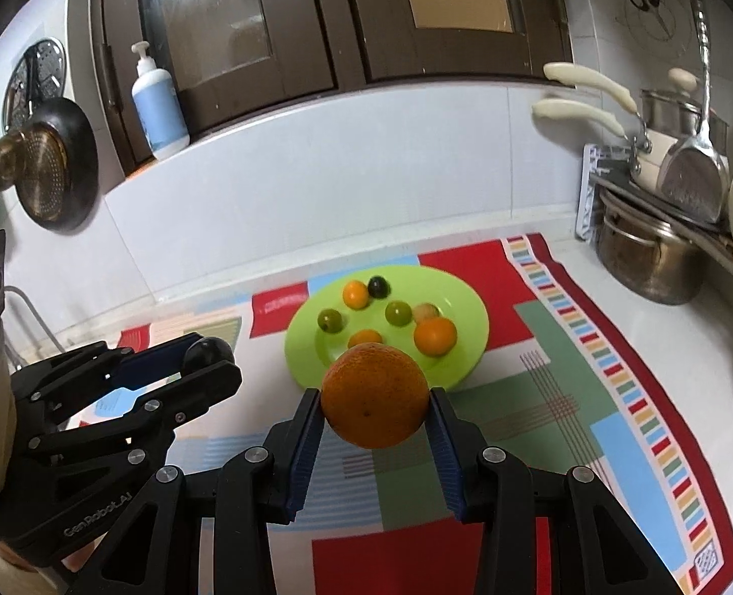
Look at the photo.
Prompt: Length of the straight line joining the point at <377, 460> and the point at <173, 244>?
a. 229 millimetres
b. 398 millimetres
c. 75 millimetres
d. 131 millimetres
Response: b.

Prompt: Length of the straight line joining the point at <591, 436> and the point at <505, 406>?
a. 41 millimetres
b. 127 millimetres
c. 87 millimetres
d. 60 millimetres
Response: c.

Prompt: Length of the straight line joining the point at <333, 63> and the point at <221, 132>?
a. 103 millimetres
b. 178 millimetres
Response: b.

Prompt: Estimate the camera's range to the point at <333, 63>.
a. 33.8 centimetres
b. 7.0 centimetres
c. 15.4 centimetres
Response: a.

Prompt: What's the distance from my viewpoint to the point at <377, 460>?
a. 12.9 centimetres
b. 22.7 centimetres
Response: b.

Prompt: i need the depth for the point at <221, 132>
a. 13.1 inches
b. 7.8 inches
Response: a.

